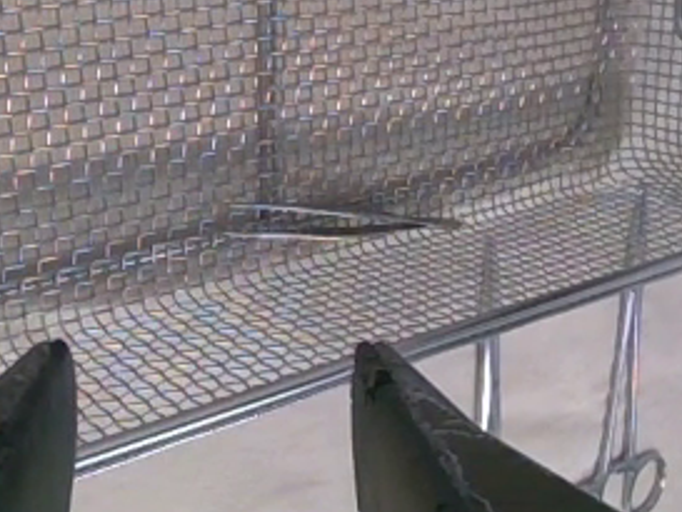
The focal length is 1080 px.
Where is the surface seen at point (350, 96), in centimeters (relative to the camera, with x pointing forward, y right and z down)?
(33.5, 0.2, -5.0)

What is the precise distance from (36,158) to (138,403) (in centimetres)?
7.2

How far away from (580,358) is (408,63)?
16.3cm

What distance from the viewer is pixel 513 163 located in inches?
15.44

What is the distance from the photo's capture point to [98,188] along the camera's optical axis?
286 millimetres

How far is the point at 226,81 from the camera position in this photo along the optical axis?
304 millimetres

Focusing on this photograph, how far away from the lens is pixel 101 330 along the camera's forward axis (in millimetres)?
297

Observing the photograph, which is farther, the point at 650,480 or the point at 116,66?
the point at 650,480

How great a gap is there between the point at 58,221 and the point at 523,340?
206 millimetres

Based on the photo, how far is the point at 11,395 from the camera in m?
0.11

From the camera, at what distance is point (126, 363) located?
269 millimetres

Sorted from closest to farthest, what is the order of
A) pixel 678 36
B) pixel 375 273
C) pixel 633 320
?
pixel 375 273 → pixel 678 36 → pixel 633 320

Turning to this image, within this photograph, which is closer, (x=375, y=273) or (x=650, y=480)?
(x=375, y=273)

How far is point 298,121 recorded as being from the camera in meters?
0.32

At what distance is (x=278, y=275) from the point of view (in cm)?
33.4

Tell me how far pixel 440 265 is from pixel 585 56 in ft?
0.36

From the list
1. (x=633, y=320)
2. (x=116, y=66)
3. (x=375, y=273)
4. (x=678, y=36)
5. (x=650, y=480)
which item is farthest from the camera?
(x=650, y=480)

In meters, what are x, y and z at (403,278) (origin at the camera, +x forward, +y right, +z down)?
(0.336, 0.018, 0.007)

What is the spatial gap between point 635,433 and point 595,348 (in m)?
0.06

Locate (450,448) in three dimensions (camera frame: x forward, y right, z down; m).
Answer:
(0.103, 0.010, 0.018)

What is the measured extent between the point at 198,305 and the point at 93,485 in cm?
6.1

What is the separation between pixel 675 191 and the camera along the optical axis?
1.325 ft
